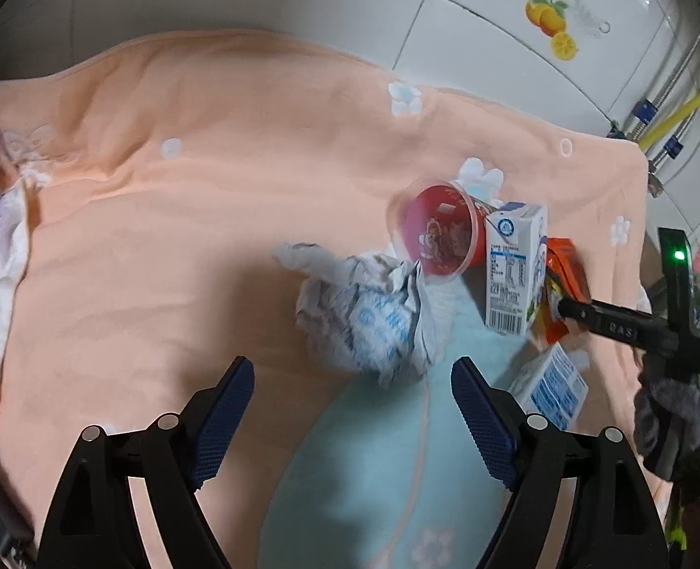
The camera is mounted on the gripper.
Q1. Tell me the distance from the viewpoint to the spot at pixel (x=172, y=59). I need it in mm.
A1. 154 mm

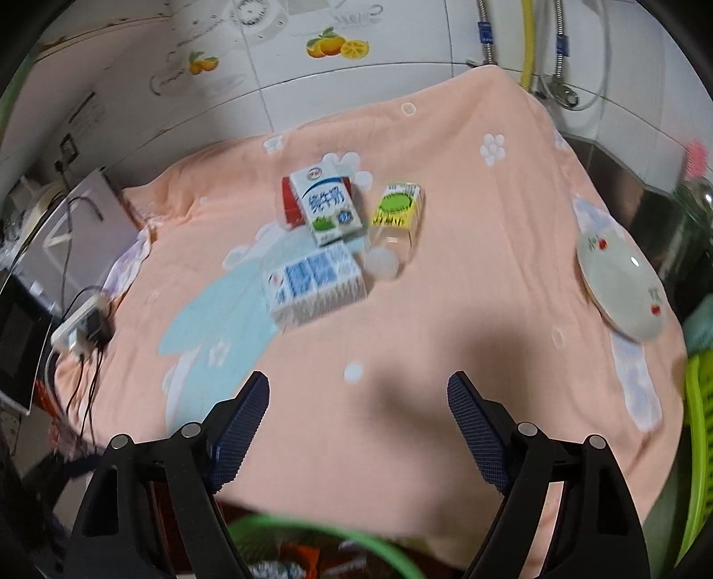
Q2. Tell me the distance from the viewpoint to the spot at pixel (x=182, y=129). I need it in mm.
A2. 398 mm

